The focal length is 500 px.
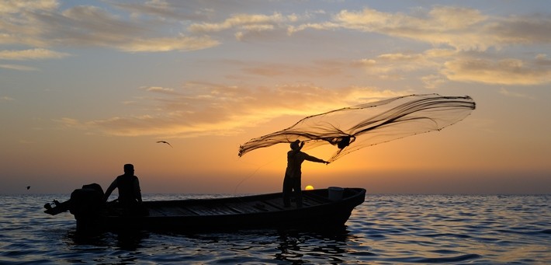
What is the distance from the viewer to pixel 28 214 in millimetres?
31828

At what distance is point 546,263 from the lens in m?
13.0

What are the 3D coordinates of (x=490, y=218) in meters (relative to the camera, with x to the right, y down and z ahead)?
(12.39, 4.96, 28.58)

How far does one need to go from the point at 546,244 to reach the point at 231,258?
10.9 metres

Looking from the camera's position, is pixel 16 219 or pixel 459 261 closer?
pixel 459 261

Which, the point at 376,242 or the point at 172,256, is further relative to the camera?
the point at 376,242

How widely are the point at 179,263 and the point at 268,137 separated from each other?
762 cm

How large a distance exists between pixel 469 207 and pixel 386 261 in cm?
3492

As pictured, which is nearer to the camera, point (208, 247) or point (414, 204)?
point (208, 247)

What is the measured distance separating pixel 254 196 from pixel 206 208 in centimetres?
261

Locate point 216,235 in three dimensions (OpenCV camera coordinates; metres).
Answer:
(-2.06, 3.60, 17.45)

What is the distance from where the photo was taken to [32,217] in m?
28.0

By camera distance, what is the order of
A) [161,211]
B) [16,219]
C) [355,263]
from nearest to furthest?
[355,263] < [161,211] < [16,219]

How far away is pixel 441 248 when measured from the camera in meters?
15.4

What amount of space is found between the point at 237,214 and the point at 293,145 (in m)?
3.34

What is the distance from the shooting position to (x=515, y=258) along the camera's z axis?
13688 mm

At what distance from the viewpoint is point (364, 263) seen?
12594 millimetres

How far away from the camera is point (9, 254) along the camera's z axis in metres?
14.0

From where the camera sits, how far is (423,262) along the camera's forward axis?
12859mm

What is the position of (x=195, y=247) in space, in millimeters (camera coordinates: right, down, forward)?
(-2385, 3410, 14750)

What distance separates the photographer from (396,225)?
23.1 m

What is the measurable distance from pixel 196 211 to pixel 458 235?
1032 centimetres

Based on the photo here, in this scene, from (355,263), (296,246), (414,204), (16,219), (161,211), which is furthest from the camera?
(414,204)
